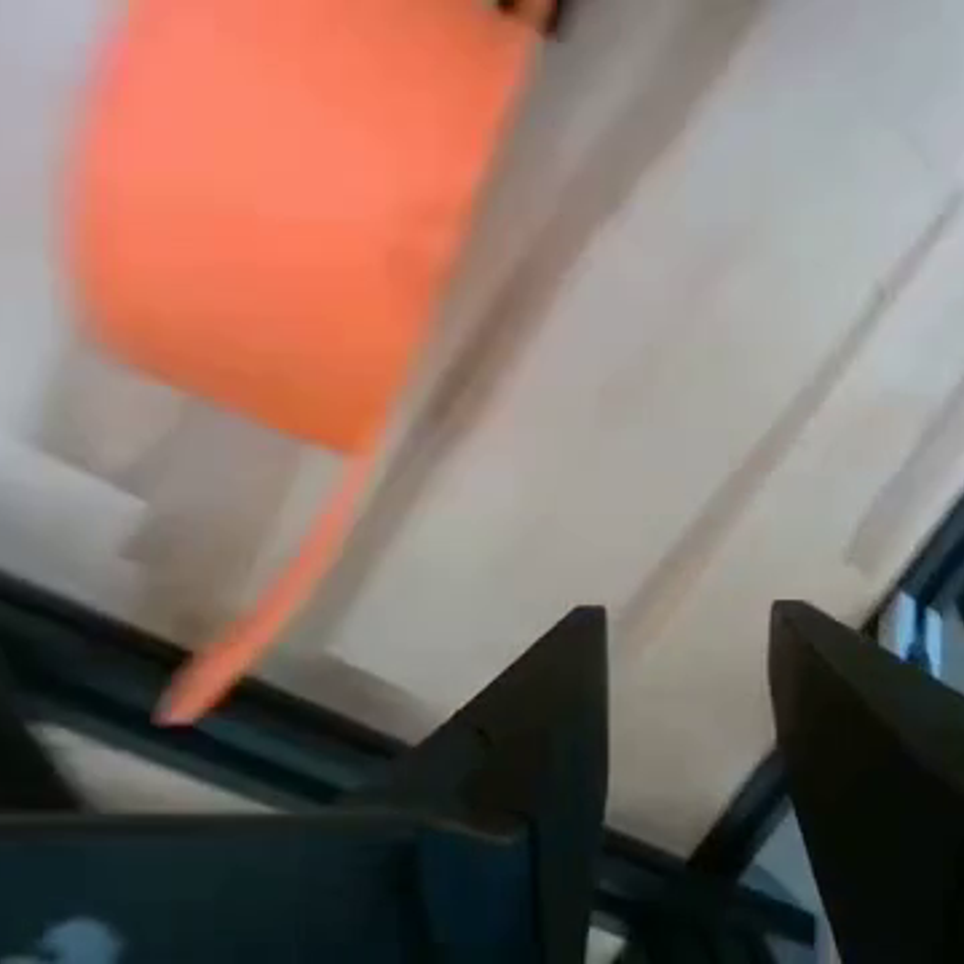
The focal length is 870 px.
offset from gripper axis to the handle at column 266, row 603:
0.09 m left, 0.04 m down.
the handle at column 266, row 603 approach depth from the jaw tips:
0.09 m.
